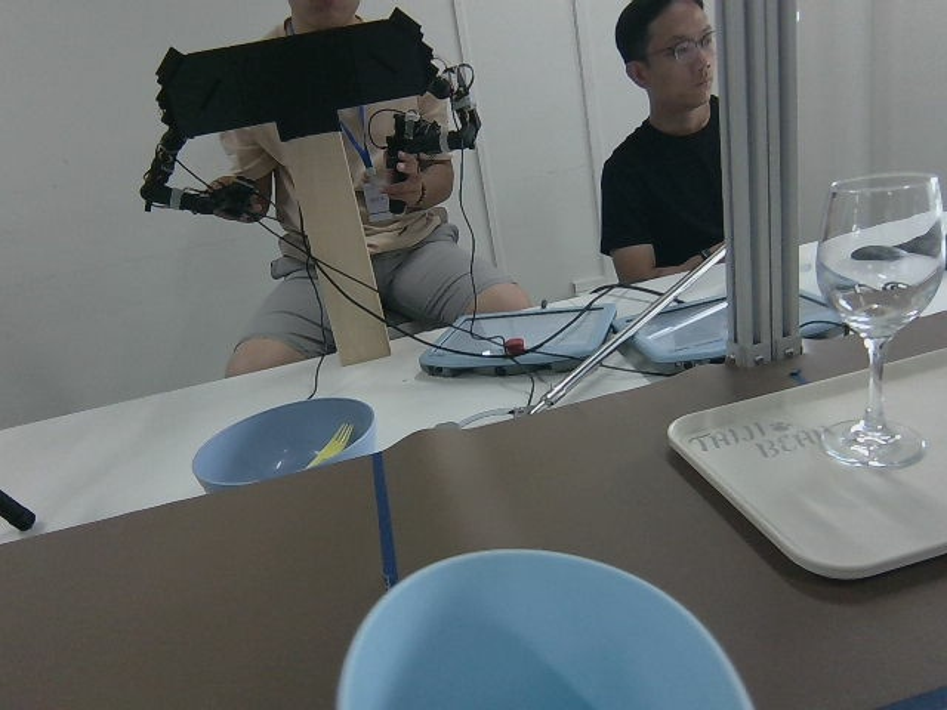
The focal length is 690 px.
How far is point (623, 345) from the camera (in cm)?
104.5
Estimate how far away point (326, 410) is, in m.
0.82
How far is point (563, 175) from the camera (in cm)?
254.3
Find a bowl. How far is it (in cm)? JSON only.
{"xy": [271, 444], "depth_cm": 80.9}
